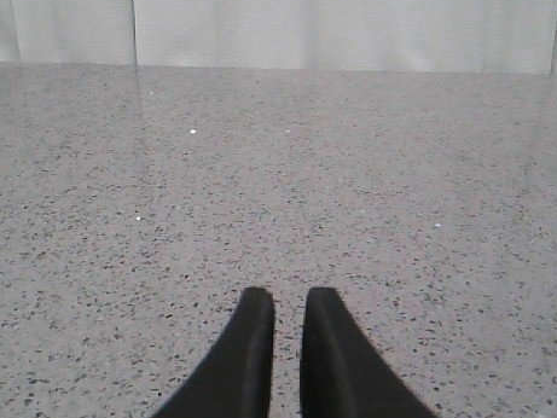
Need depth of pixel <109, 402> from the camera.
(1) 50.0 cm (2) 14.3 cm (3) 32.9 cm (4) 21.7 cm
(4)
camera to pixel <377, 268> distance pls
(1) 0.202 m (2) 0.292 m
(2)
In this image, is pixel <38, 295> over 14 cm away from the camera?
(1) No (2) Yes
(2)
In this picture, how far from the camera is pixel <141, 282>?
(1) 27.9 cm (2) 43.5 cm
(1)
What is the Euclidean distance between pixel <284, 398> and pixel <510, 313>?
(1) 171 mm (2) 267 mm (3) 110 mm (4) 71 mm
(3)
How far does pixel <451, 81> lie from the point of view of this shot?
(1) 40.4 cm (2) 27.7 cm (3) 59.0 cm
(3)
